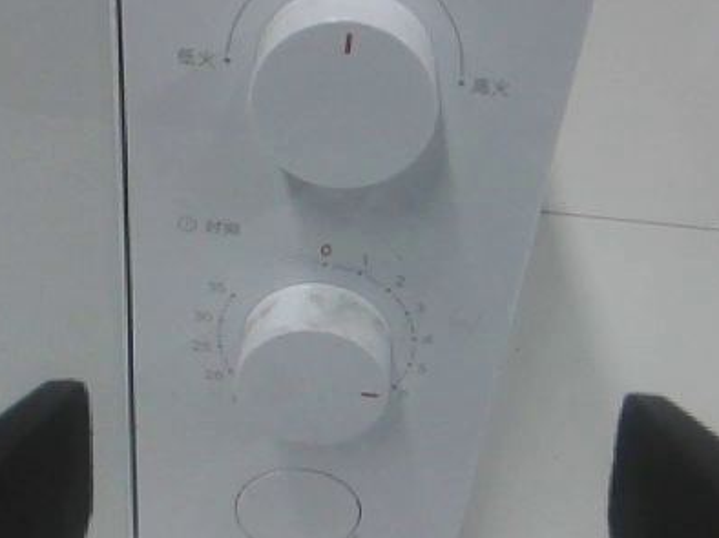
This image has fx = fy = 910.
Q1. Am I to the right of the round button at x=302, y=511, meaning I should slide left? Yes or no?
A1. Yes.

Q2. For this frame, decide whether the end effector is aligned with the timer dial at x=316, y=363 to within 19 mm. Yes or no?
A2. No.

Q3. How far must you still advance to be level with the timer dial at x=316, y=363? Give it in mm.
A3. 77 mm.

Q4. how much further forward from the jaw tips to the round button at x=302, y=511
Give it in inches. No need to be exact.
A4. 4 in.

